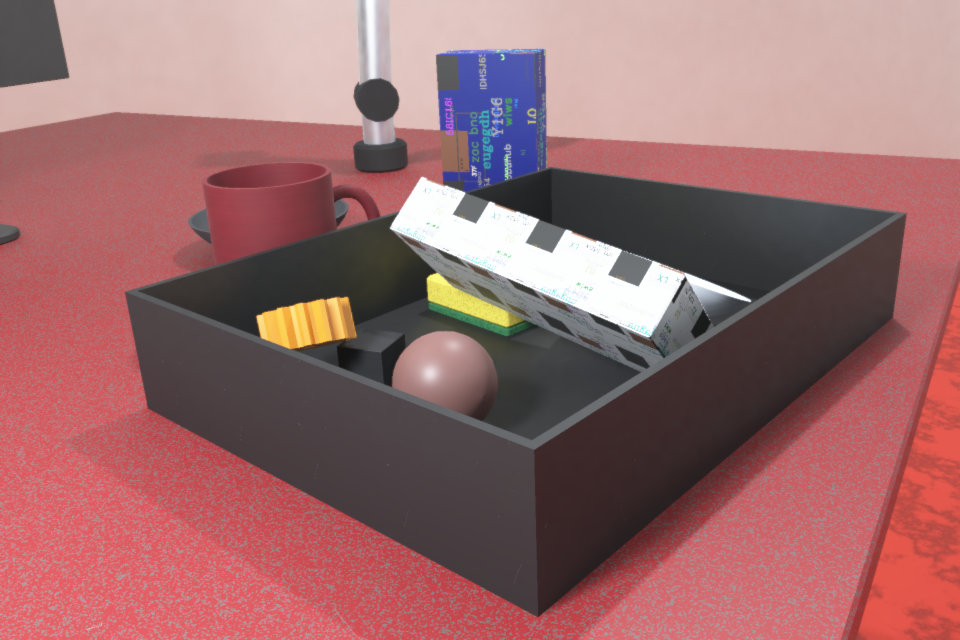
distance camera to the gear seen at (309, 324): 50 cm
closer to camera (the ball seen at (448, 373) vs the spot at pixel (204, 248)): the ball seen at (448, 373)
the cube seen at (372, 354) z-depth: 53 cm
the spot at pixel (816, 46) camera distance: 374 cm
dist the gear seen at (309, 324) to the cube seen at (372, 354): 4 cm
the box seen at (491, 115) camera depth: 80 cm
